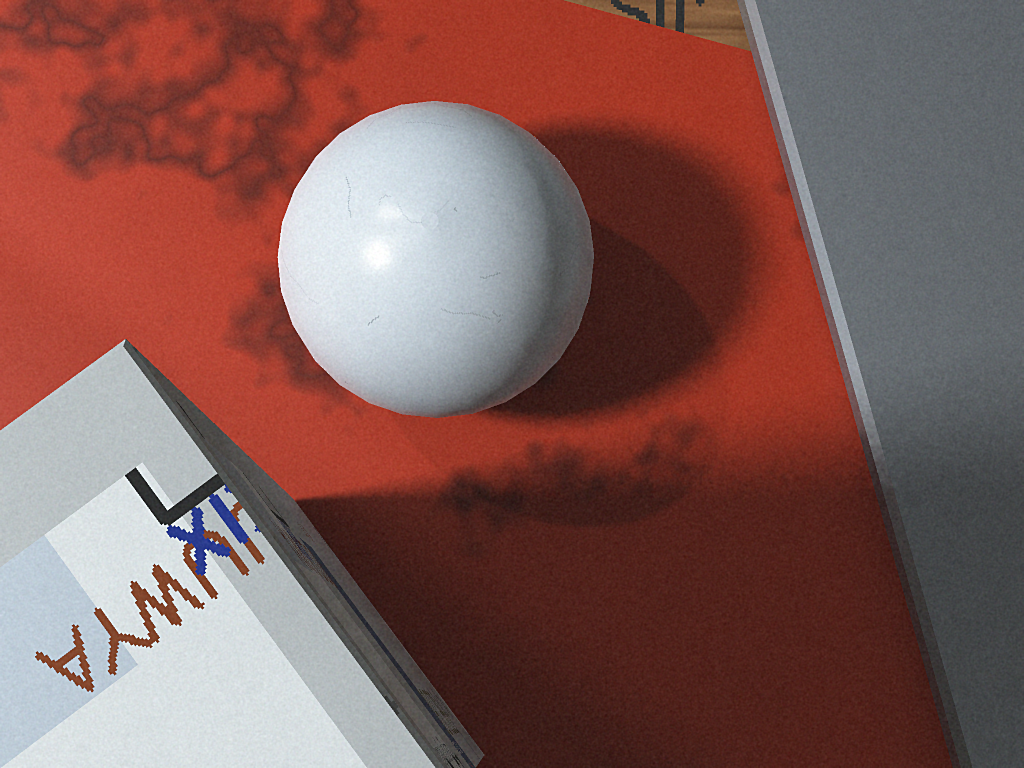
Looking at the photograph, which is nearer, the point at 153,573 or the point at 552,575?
the point at 153,573

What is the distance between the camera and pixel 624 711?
0.429 metres

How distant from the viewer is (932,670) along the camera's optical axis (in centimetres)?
42.1

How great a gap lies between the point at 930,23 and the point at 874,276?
2.40 inches

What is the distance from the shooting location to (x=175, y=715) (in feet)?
0.784

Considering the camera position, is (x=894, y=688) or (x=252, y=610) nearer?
(x=252, y=610)

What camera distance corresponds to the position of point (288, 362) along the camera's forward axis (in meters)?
0.442

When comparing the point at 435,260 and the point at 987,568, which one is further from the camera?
the point at 987,568

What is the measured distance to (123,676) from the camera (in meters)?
0.240

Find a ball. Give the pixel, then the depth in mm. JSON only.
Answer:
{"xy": [436, 259], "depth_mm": 378}

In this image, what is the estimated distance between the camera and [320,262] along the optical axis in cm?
38.7

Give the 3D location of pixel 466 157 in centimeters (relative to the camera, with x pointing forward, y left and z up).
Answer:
(38.5, 0.9, 4.5)

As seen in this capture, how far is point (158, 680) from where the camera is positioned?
0.240 meters

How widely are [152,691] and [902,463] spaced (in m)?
0.228

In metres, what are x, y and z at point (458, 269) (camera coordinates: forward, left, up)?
(0.379, 0.010, 0.022)

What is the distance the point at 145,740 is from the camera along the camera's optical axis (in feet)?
0.783

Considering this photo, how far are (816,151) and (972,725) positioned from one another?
0.131 metres

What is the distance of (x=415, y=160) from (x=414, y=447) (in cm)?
8.0
